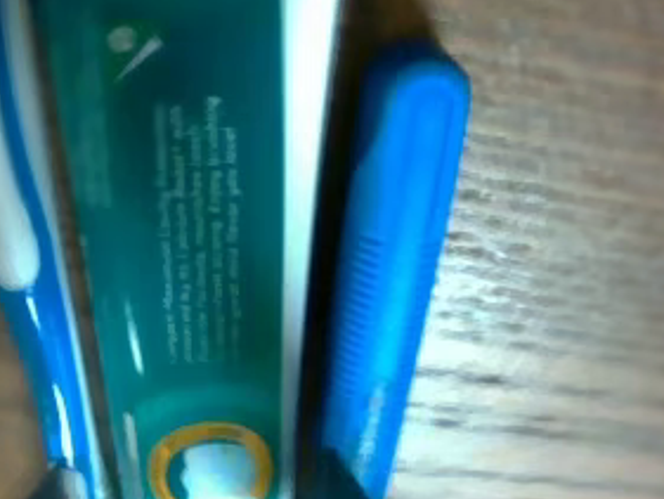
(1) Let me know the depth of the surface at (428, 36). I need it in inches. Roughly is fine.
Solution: Approximately 4 inches.
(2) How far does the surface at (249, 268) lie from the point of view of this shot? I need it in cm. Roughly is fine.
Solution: Approximately 9 centimeters.
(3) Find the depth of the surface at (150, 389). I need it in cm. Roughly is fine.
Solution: Approximately 9 centimeters.
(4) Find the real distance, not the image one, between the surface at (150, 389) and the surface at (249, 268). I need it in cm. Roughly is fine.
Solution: Approximately 2 centimeters.
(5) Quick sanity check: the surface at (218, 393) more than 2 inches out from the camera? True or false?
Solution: True.
